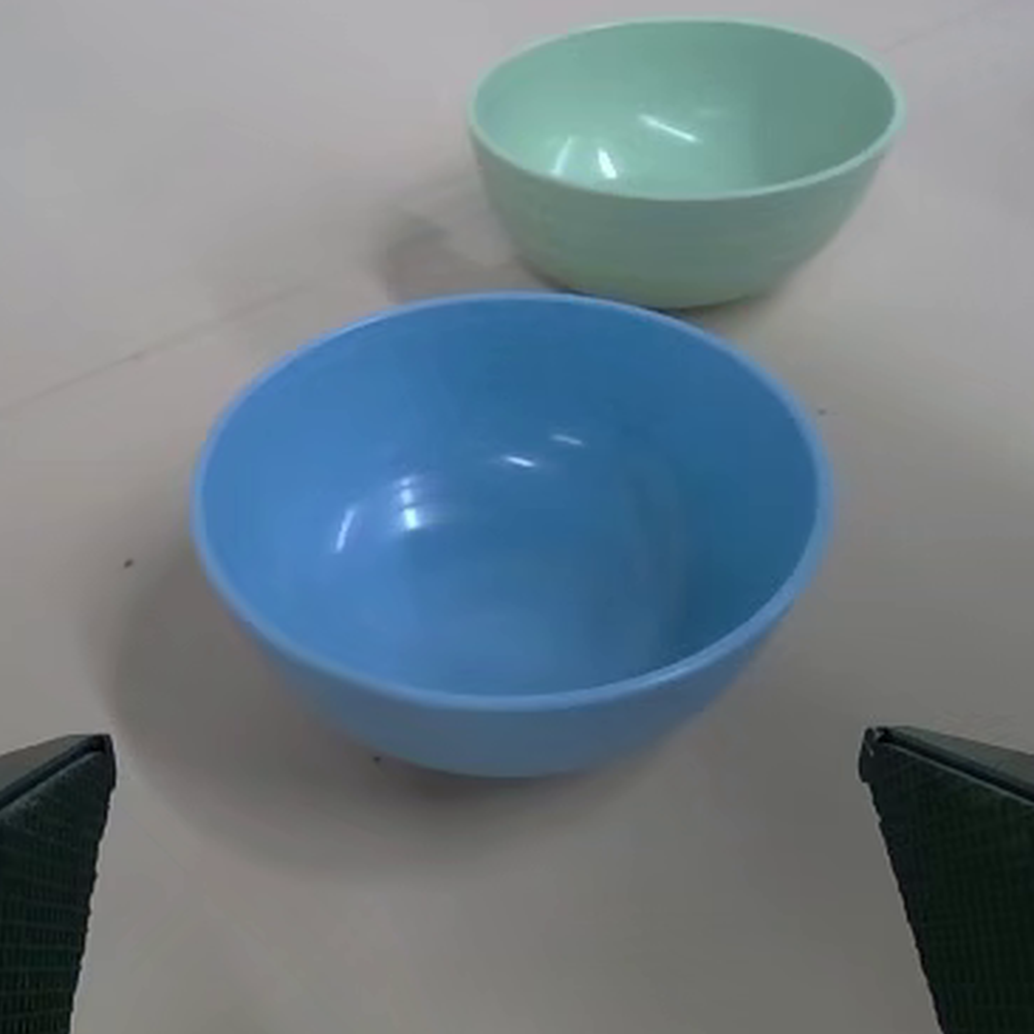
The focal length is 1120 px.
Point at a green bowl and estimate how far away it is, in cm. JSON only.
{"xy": [679, 159], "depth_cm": 39.0}
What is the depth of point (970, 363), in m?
0.322
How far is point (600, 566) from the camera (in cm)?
26.5
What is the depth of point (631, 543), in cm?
26.4
